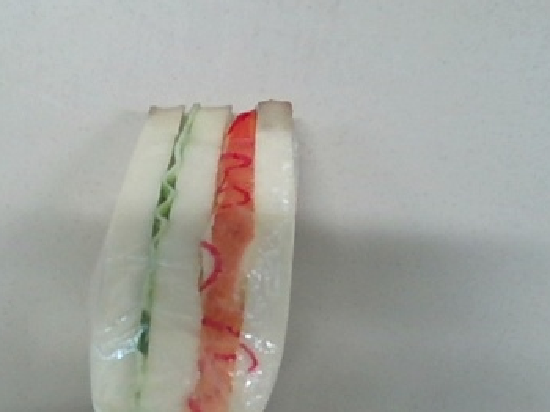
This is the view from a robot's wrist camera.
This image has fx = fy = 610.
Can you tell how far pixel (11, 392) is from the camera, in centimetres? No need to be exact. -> 22 centimetres
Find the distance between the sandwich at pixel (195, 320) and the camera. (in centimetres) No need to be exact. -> 14 centimetres
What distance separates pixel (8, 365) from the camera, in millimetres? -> 214 millimetres
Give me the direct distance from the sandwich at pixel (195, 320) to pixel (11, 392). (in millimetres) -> 118 millimetres
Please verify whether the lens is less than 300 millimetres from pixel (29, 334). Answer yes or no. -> yes
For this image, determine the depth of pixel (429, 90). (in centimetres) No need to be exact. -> 22 centimetres
